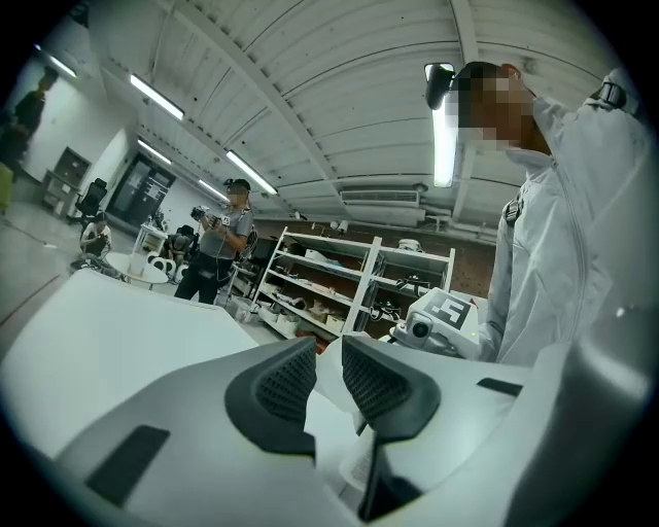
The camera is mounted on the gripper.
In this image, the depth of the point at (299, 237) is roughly 11 ft.
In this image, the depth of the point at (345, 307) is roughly 9 ft.
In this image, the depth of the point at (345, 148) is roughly 7 ft.
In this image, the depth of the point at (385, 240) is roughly 10 ft.
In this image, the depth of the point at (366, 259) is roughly 9 ft.
